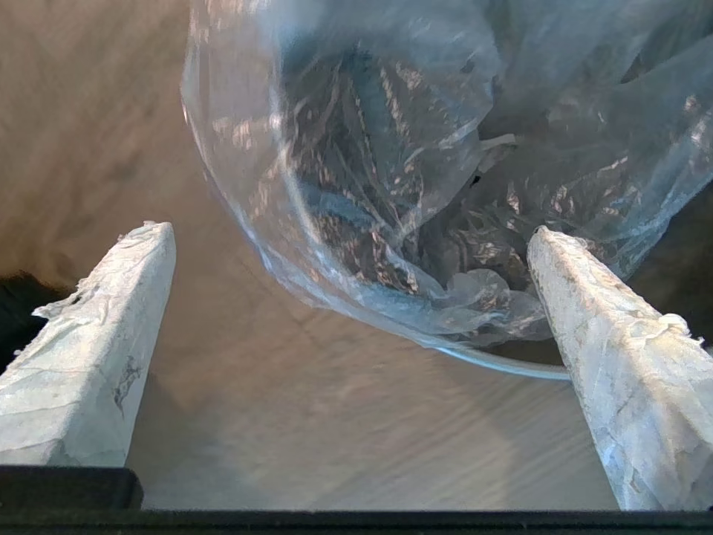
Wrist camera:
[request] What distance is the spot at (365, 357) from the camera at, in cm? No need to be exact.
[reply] The spot at (365, 357) sits about 49 centimetres away.
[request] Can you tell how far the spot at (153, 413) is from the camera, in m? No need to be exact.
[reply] About 0.52 metres.
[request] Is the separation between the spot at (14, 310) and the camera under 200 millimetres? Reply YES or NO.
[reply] NO
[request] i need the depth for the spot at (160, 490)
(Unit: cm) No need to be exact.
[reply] Around 54 centimetres.
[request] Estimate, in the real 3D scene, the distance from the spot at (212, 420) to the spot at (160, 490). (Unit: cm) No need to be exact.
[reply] Roughly 12 centimetres.
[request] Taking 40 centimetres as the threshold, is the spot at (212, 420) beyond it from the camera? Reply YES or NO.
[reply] YES
